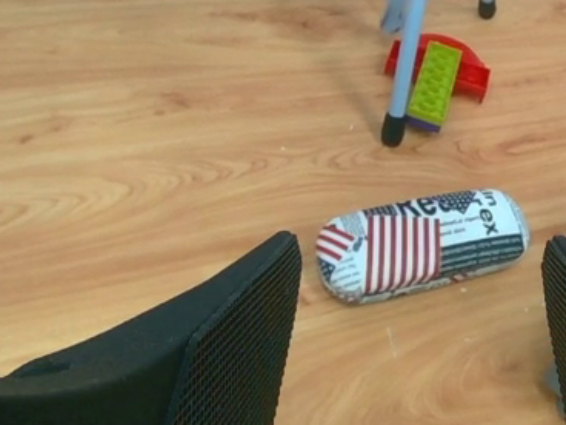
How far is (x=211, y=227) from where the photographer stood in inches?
19.50

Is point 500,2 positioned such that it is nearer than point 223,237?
No

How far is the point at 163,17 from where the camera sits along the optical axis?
633mm

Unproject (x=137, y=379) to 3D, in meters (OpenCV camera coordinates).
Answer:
(-0.014, 0.017, 0.074)

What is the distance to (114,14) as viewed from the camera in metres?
0.628

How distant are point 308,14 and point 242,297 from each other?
0.589 meters

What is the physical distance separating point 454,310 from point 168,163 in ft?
0.788

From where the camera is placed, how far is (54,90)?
0.566m

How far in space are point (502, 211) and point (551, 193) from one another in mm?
94

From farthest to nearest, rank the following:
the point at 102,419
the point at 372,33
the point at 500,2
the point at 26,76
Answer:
the point at 500,2
the point at 372,33
the point at 26,76
the point at 102,419

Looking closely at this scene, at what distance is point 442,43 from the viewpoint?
2.025 ft

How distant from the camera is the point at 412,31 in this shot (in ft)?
1.647

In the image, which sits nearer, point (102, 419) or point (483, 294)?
point (102, 419)

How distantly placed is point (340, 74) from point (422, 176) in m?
0.133

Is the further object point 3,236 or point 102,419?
point 3,236

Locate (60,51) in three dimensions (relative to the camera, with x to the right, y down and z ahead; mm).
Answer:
(-182, -135, 593)

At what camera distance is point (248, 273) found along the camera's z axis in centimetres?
11.9

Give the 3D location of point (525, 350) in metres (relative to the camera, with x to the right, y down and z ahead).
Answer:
(0.168, 0.097, 0.448)

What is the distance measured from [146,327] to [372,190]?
0.440 meters

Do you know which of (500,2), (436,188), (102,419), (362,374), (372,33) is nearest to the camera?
(102,419)

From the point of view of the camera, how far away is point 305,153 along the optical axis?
0.545 meters

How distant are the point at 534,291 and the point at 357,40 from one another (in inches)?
11.87

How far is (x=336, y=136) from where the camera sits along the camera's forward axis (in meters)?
0.559
